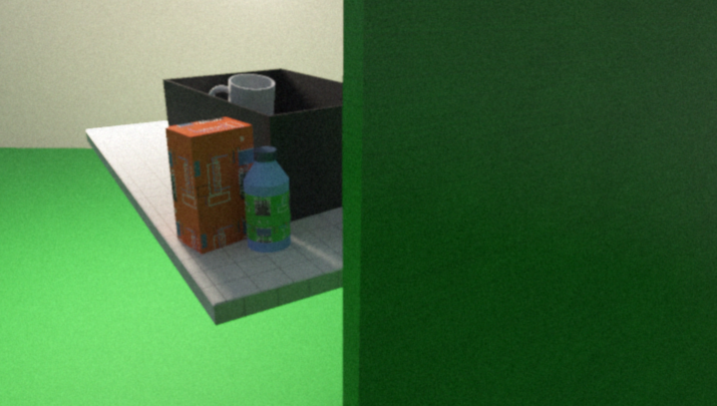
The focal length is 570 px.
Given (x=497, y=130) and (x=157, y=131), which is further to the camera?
(x=157, y=131)

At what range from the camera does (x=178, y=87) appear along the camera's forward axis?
1.030 metres

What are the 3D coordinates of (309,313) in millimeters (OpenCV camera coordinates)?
(-175, 393, 2041)

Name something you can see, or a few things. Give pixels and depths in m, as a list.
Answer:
- bottle (267, 204): 0.762 m
- box (210, 180): 0.759 m

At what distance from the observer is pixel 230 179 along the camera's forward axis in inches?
30.74

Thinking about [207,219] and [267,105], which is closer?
[207,219]

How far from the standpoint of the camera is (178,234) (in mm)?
815

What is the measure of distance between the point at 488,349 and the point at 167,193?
0.729 meters

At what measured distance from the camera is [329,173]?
2.985ft

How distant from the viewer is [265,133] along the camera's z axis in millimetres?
828

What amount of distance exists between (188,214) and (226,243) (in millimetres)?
66

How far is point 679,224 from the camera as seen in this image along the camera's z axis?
514 mm

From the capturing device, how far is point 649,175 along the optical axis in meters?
0.460

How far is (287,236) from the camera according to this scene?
79.8 cm

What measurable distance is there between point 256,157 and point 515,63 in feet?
1.571

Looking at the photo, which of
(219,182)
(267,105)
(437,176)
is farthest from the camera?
(267,105)

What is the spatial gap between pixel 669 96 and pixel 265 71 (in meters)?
0.907

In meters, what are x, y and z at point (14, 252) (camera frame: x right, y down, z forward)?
(-1.461, 0.208, 2.470)
